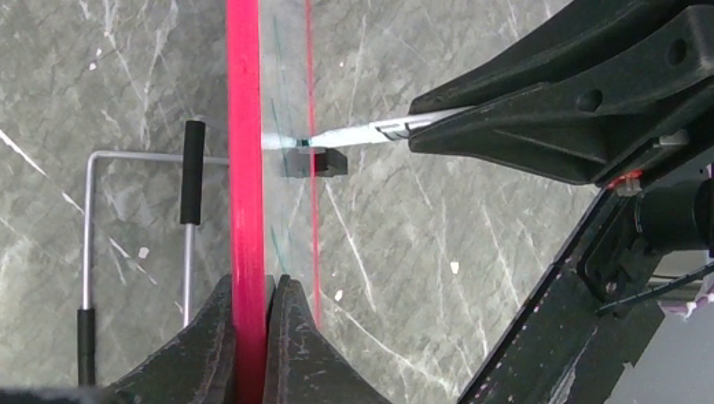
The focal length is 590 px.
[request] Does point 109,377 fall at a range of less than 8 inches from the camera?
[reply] nope
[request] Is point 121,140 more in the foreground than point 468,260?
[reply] yep
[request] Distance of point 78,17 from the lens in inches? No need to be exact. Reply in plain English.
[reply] 14 inches or so.
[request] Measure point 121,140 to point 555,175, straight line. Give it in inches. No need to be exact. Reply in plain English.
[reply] That's roughly 10 inches.
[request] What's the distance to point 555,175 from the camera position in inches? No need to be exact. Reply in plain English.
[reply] Its depth is about 11 inches.
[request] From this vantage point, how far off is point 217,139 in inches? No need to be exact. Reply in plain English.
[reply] About 16 inches.
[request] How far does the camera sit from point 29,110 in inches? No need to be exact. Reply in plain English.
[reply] 13 inches, roughly.
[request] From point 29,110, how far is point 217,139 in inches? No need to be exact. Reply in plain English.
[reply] The distance is about 5 inches.
